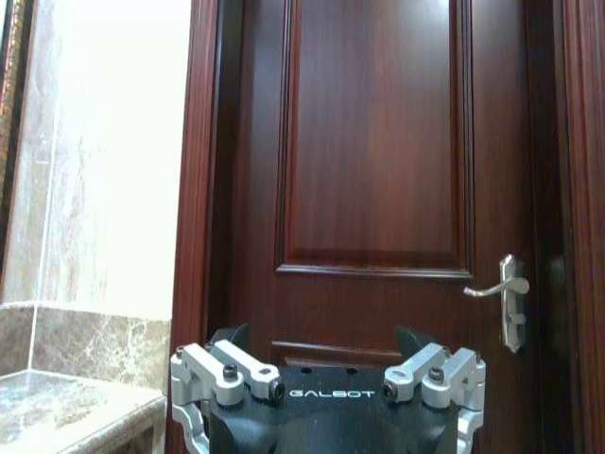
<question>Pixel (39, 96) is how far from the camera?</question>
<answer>~29.7 inches</answer>
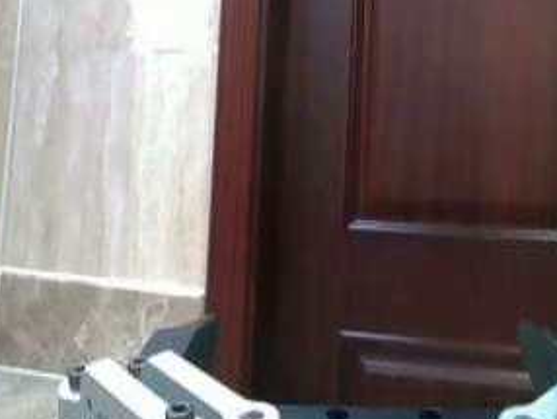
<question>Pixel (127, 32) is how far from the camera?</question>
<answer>~42.0 inches</answer>
